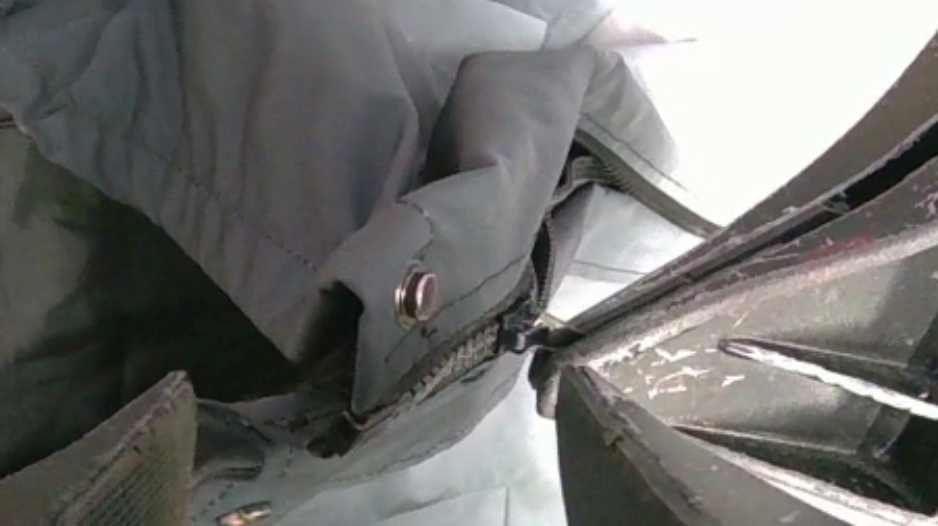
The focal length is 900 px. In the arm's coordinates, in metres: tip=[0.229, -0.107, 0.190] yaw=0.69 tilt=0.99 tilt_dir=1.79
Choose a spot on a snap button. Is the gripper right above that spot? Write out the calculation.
Snap button: pixel (421, 287)
Going straight down, the gripper lands at: (360, 383)
Gap right in the picture ≈ 0.011 m
Gap up in the picture ≈ 0.016 m
Picture right, in the arm's axes = (cos(yaw), sin(yaw)) = (cos(0.69), sin(0.69)) = (0.771, 0.637)
Picture up, in the arm's axes = (-sin(yaw), cos(yaw)) = (-0.637, 0.771)
Move = gap right × picture right + gap up × picture up = 0.011 × (0.771, 0.637) + 0.016 × (-0.637, 0.771) = (-0.002, 0.019) m
Target = tip + move = (0.229, -0.107) + (-0.002, 0.019) = (0.227, -0.088) m
Distance to move = √((-0.002)² + 0.019²) = 0.019 m
Lined up (within 0.02 m)? 0.019 < 0.02, so yes
